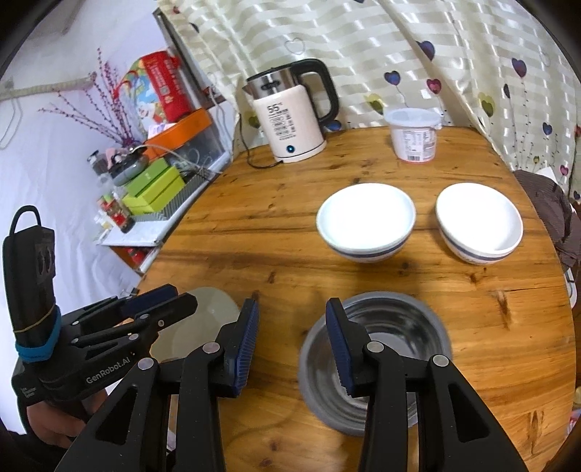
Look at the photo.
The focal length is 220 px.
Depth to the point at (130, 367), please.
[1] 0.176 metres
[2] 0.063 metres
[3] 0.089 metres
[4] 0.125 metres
3
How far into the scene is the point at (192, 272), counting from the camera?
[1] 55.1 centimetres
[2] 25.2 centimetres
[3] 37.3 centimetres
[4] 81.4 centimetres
3
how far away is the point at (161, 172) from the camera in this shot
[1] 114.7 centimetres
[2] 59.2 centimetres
2
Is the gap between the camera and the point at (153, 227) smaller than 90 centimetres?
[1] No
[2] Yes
2
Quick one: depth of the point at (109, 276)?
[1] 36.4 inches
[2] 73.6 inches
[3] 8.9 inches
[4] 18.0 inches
1
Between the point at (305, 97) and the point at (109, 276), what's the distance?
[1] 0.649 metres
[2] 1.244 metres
2
